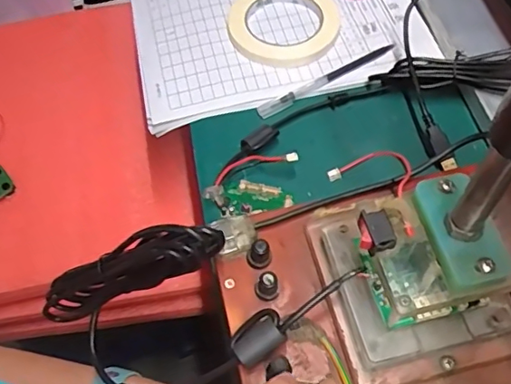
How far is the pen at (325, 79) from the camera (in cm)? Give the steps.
Edges: (258, 114), (394, 46)
Actual size across the line of sight ~ 15.0 cm
Apparent size = sqrt((394 - 258)**2 + (114 - 46)**2) = 152 px
Focal length ~ 540 px
Distance = focal length * actual size / apparent size = 540 * 15.0 / 152 = 53.3 cm
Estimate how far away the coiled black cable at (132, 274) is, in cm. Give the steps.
Edges: (42, 311), (224, 235)
Actual size across the line of sight ~ 13.0 cm
Apparent size = sqrt((224 - 42)**2 + (311 - 235)**2) = 197 px
Distance = focal length * actual size / apparent size = 540 * 13.0 / 197 = 35.6 cm
